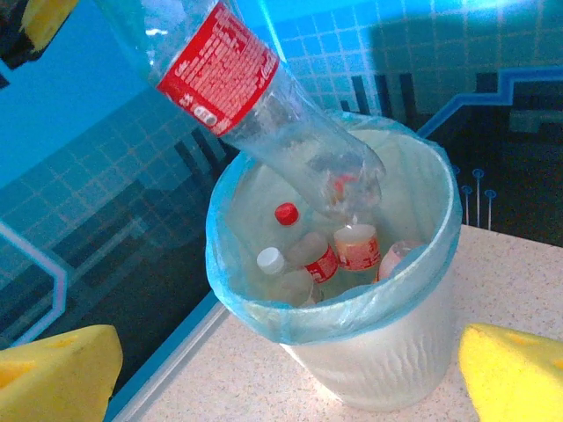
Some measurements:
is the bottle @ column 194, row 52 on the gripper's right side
No
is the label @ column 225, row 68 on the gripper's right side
No
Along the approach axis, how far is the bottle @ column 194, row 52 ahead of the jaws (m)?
0.12m
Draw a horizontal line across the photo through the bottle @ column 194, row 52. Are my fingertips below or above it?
Below
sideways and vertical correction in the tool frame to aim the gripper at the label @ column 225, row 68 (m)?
0.03m to the left / 0.06m up
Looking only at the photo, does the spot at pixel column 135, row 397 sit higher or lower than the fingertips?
Lower
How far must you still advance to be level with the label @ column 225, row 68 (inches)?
5in
